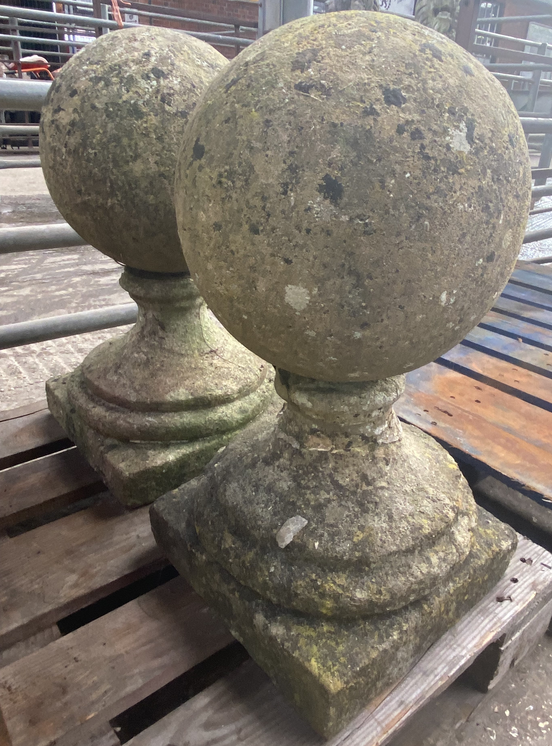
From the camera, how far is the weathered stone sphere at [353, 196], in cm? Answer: Roughly 67.0 centimeters from the viewpoint.
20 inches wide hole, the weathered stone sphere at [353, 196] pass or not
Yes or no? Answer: Yes.
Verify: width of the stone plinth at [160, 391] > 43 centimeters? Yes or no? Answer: No.
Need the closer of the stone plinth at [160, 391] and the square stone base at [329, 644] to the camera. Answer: The square stone base is nearer.
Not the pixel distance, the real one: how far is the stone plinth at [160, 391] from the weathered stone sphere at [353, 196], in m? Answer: Roughly 0.525 meters in a straight line.
